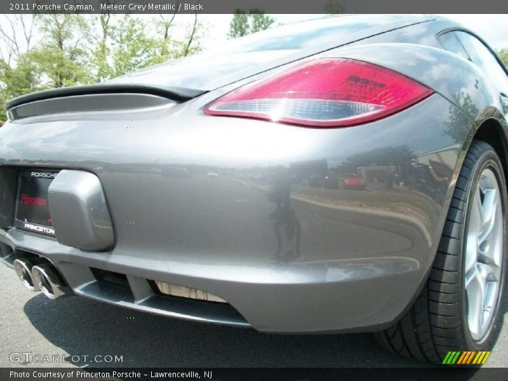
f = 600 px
How far is pixel x=294, y=253 from the taillight lens at x=323, y=94 in metres? Number only.
Answer: 0.35
Depth ordering question: the taillight lens in front of the license plate relative to the camera? Reply YES or NO.
Answer: YES.
How far off is the license plate at x=34, y=202 from pixel x=413, y=230 in metres? Number only.
Answer: 0.99
Which is nearer to us in this shot, pixel x=16, y=155 or pixel x=294, y=253?
Answer: pixel x=294, y=253
I want to know how far pixel x=100, y=124 is from the camera. Use metres. Number only.
Answer: 1.45
